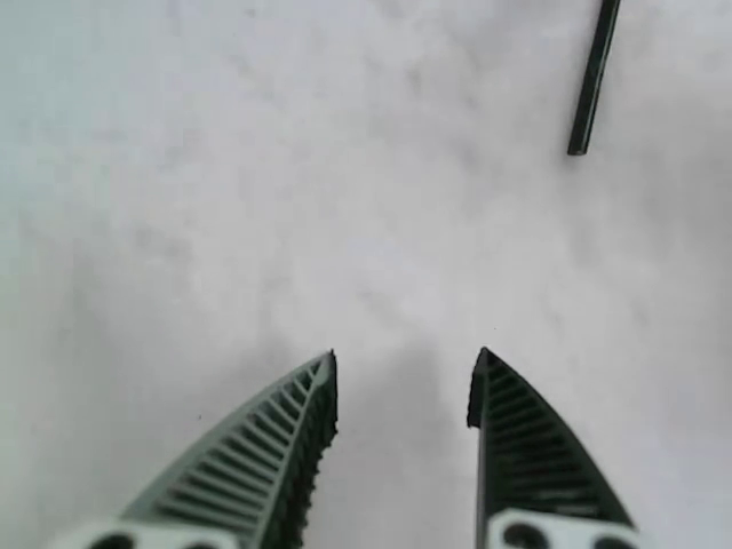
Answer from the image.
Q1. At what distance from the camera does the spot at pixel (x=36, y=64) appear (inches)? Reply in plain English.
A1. From the viewpoint of this photo, the spot at pixel (x=36, y=64) is 7.6 inches away.

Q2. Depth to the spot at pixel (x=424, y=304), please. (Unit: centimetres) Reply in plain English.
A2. From where the picture was taken, the spot at pixel (x=424, y=304) is about 14.7 centimetres away.

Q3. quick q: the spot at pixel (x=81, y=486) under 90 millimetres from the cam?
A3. Nope.

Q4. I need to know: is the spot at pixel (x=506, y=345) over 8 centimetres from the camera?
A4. Yep.

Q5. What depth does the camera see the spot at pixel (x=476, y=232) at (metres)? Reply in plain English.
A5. The spot at pixel (x=476, y=232) is at a depth of 0.149 metres.

